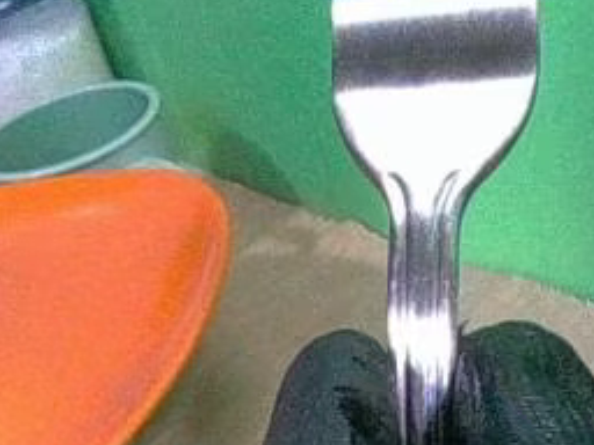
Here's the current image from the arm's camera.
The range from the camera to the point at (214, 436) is 32.0 cm.
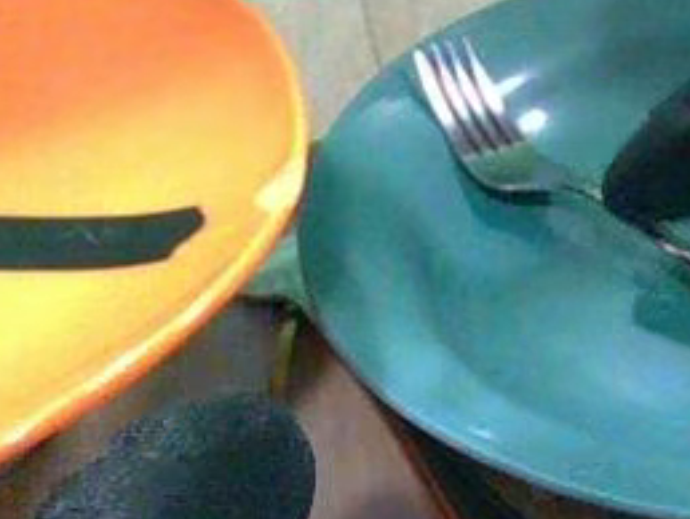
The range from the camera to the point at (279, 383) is 27.4 cm.
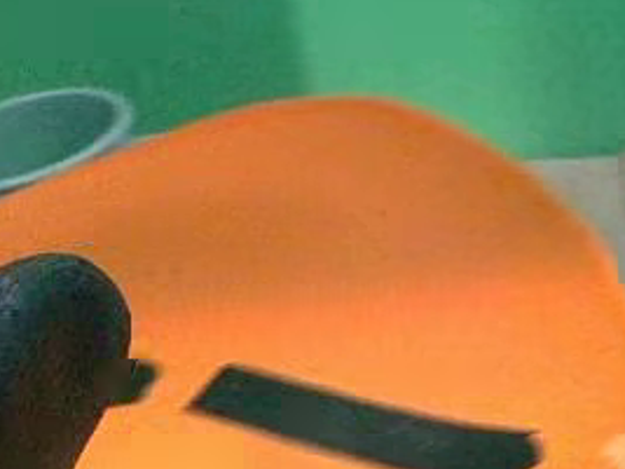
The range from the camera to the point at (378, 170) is 29.0 cm.
